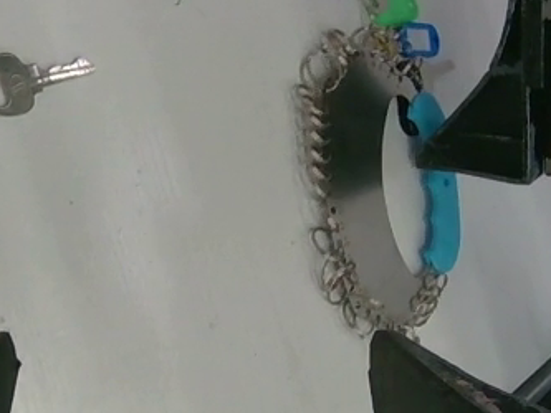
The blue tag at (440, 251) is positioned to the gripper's right.
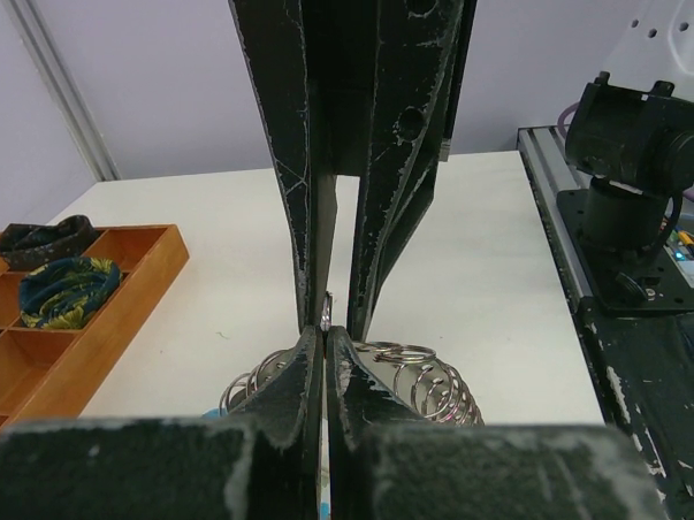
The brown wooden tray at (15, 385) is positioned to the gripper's left.
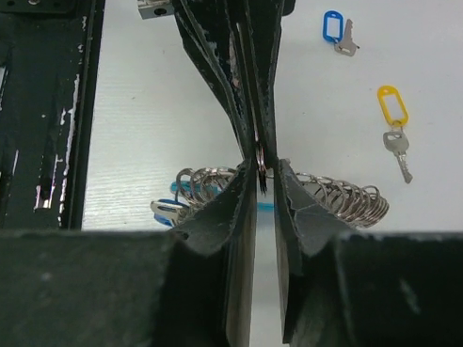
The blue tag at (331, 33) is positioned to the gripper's right.
